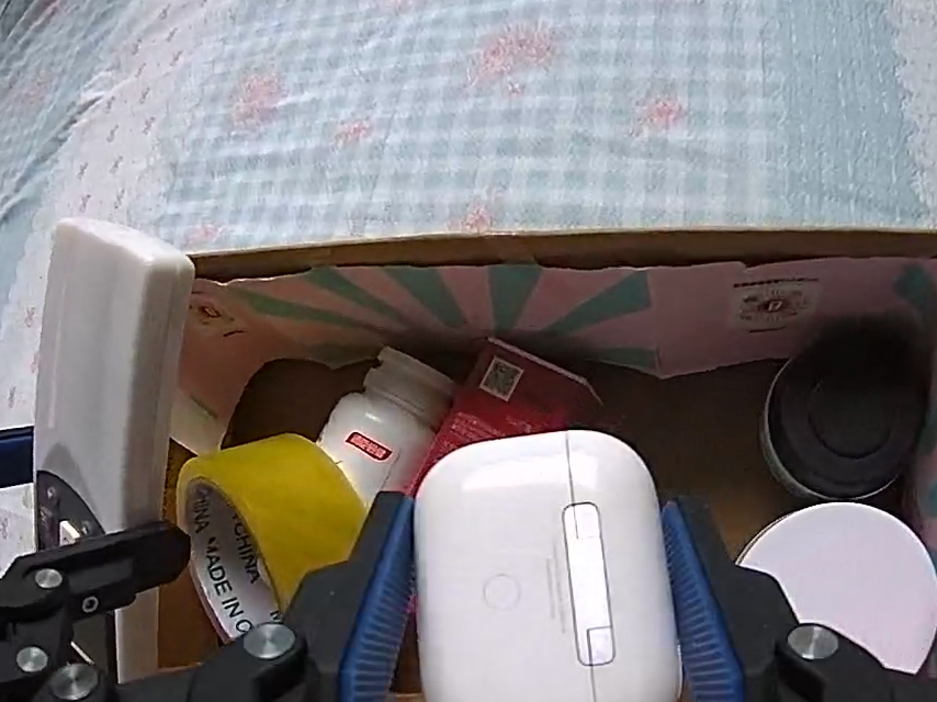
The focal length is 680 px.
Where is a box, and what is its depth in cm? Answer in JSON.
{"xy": [286, 325], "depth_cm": 26.6}
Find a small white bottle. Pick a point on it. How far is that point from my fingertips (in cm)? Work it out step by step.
Where the fingertips would meet: at (540, 526), depth ≈ 12.9 cm
Small white bottle: at (377, 434), depth ≈ 24.7 cm
Forward = object depth − fingertip depth = 24.7 − 12.9 = 11.8 cm
Right of the fingertips ≈ -6.0 cm
Down from the fingertips ≈ -0.1 cm
Distance = √(forward² + right² + down²) = √(11.8² + (-6.0)² + (-0.1)²) = 13.2 cm
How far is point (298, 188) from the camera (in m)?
0.35
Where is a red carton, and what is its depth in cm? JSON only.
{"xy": [511, 394], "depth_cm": 24.4}
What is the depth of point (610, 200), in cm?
29.8
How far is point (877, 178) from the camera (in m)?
0.27
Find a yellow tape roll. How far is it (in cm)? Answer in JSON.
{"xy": [268, 513], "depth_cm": 21.0}
